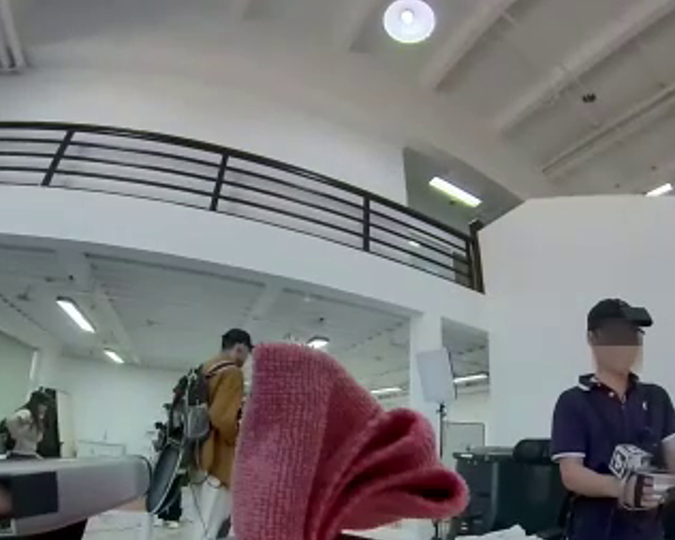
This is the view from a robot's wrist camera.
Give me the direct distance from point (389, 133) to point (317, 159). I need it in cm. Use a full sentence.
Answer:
As the crow flies, point (389, 133) to point (317, 159) is 133.7 cm.
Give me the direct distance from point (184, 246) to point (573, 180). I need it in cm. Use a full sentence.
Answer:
As the crow flies, point (184, 246) to point (573, 180) is 758.6 cm.
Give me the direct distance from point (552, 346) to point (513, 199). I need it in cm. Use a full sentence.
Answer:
As the crow flies, point (552, 346) to point (513, 199) is 358.7 cm.
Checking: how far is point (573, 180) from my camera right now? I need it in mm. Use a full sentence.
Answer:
Along the camera's viewing axis, point (573, 180) is 6495 mm out.
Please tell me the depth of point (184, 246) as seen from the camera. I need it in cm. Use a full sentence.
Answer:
The depth of point (184, 246) is 250.3 cm.
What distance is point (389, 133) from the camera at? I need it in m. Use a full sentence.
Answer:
The camera sees point (389, 133) at a depth of 4.617 m.
